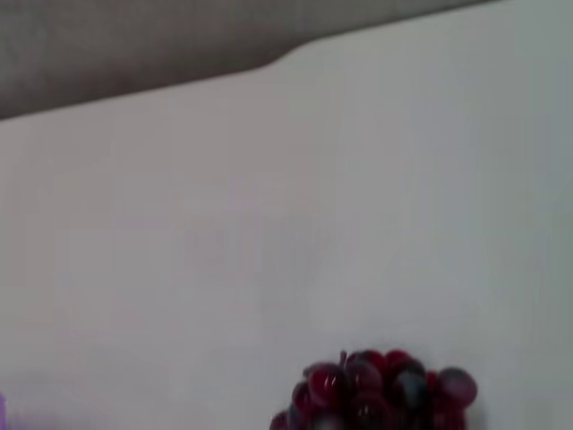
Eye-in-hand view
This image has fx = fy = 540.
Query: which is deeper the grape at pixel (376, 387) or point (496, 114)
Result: point (496, 114)
